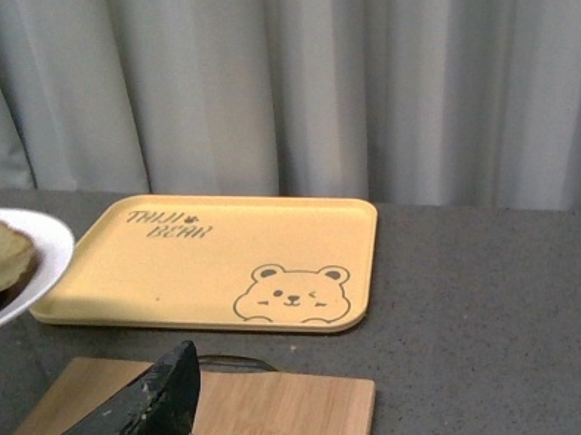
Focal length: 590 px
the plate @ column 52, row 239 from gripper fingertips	39.0cm.
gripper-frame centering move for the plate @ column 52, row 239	Left: 23.8cm, down: 14.4cm.
